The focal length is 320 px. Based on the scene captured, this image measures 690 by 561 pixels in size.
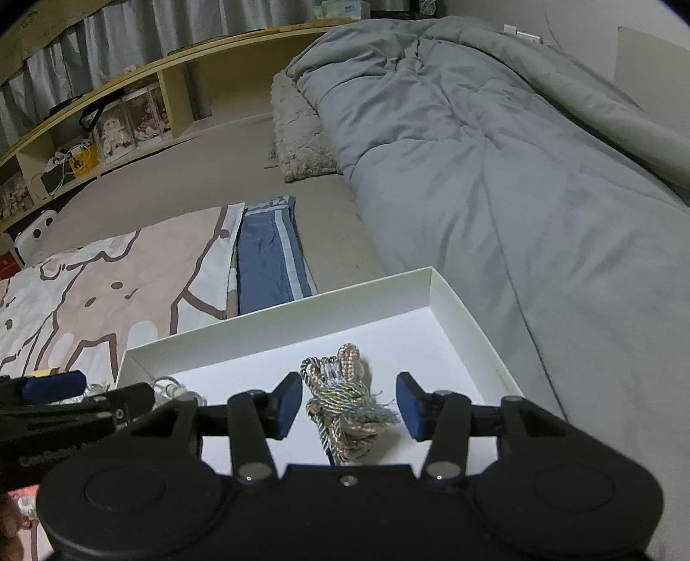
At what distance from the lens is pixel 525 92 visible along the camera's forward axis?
402mm

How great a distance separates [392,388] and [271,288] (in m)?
0.19

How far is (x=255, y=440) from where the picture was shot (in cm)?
6.5

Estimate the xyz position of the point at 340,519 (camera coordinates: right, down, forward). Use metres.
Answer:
(-0.002, 0.036, 0.044)

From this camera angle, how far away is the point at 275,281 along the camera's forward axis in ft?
1.24

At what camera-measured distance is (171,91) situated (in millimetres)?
748

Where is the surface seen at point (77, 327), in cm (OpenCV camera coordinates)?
(-40.7, 4.2, 34.3)

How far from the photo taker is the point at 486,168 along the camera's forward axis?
1.012 feet

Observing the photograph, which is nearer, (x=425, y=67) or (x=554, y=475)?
(x=554, y=475)

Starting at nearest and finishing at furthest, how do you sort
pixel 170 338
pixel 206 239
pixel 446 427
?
1. pixel 446 427
2. pixel 170 338
3. pixel 206 239

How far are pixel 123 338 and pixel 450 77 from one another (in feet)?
2.05

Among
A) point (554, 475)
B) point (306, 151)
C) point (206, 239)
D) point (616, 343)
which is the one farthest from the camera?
point (306, 151)

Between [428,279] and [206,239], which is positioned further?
[206,239]

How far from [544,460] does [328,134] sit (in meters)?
0.57

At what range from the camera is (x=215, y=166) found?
69.2cm

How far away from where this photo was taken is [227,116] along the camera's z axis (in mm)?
937

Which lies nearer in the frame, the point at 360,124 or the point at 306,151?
the point at 360,124

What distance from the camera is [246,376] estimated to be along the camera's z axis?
0.28 meters

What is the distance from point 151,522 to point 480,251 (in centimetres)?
28.6

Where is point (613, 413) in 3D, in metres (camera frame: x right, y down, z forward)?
(0.154, 0.067, 0.133)

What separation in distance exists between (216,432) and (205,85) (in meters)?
1.31

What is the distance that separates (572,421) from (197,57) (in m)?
1.11

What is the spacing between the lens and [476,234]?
0.905 feet
